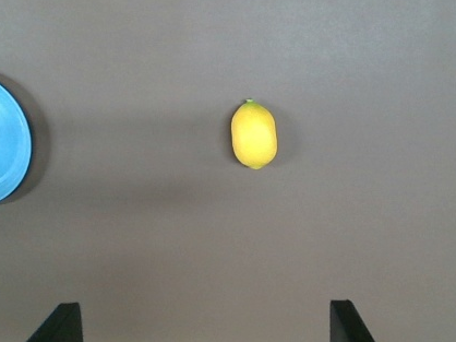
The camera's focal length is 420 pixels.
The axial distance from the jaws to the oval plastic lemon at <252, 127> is 380 millimeters.
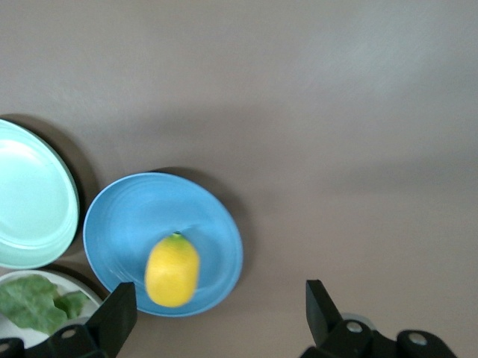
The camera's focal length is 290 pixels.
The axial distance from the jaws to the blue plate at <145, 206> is 200 millimeters.
